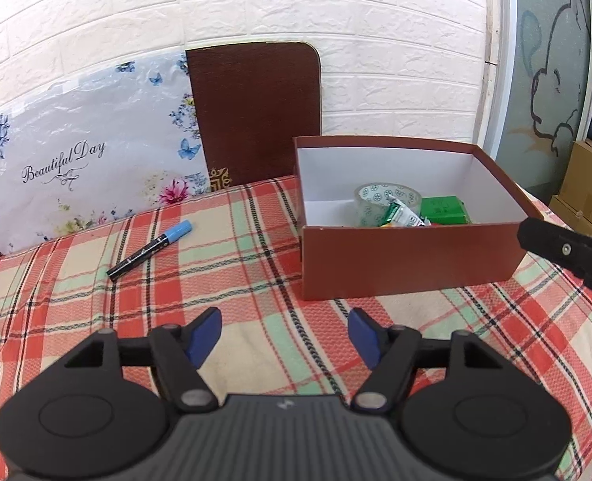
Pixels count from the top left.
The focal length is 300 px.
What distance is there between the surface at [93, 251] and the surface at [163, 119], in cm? approx 22.5 centimeters
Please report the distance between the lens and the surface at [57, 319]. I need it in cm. That's 26.9 centimeters.
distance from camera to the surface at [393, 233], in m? That's 0.241 meters.
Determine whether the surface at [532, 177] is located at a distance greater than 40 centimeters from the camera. yes
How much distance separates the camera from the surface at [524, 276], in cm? It's about 32.0 centimeters away.
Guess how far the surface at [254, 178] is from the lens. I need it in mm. 506 millimeters from the camera.
